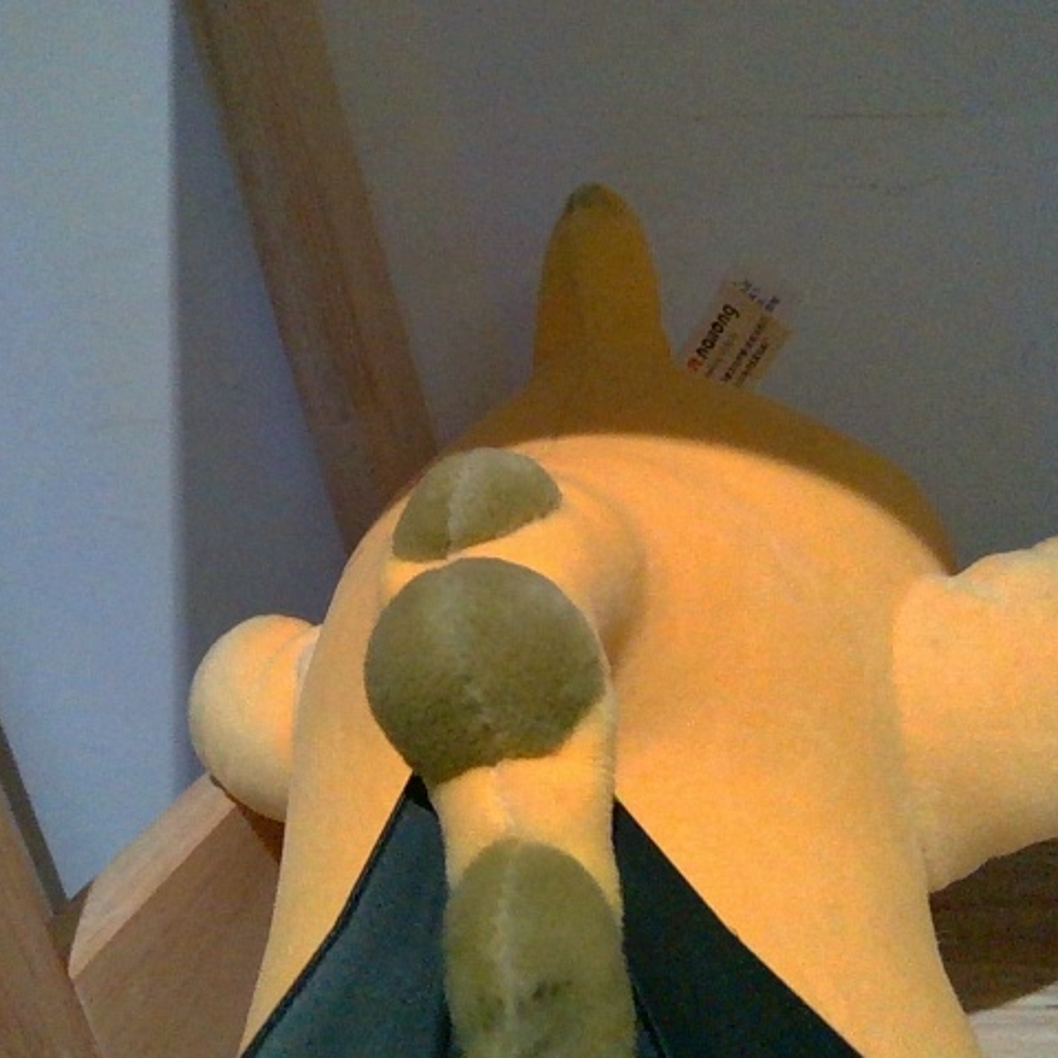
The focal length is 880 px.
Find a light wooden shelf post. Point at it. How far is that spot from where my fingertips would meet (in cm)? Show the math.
Where the fingertips would meet: pixel (483, 735), depth ≈ 10.0 cm
Light wooden shelf post: pixel (316, 265), depth ≈ 28.5 cm
Ahead = object depth − fingertip depth = 28.5 − 10.0 = 18.5 cm
Right of the fingertips ≈ -4.0 cm
Down from the fingertips ≈ -11.1 cm
Straight-line distance = √(ahead² + right² + down²) = √(18.5² + (-4.0)² + (-11.1)²) = 21.9 cm
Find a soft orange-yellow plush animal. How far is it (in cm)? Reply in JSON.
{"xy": [748, 660], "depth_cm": 11.5}
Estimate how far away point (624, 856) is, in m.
0.069
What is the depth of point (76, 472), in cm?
40.7
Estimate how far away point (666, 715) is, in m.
0.105
